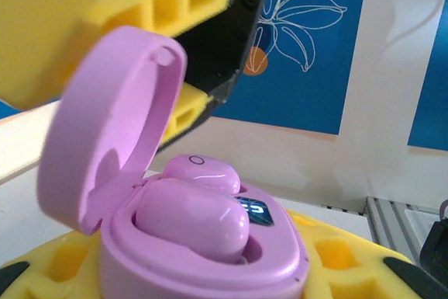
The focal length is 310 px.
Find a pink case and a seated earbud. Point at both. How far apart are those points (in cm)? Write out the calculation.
Pink case: pixel (109, 191), depth ≈ 7.6 cm
Seated earbud: pixel (190, 215), depth ≈ 6.0 cm
Difference across the image ≈ 2.1 cm
Depth difference = 7.6 - 6.0 = 1.6 cm
Straight-line distance = sqrt(difference across the image^2 + depth difference^2) = sqrt(2.1^2 + 1.6^2) = 2.6 cm
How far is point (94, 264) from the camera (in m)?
0.06
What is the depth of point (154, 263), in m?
0.05
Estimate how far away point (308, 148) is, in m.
0.65
